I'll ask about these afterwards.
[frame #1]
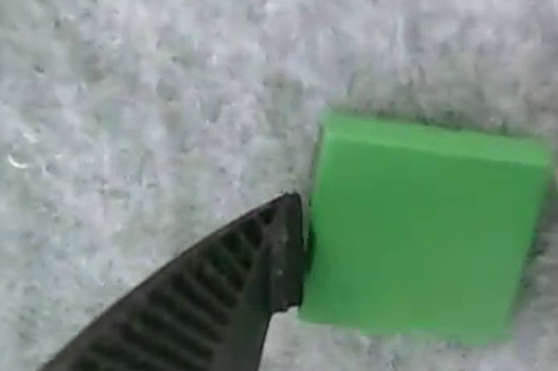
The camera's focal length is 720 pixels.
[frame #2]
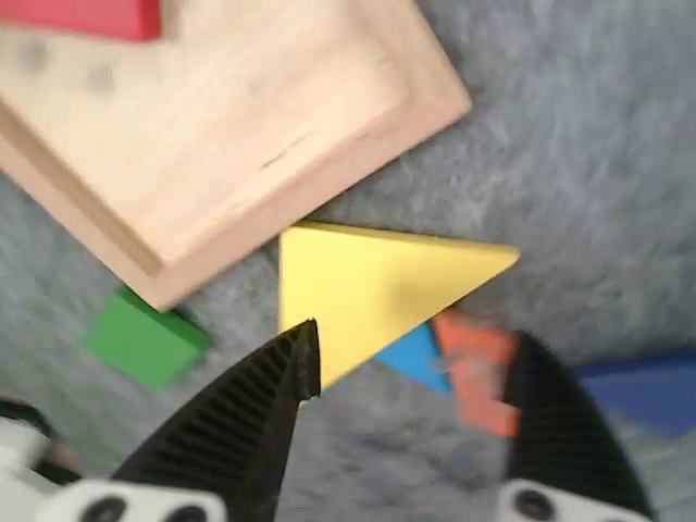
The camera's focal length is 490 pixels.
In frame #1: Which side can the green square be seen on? right
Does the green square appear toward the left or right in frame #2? left
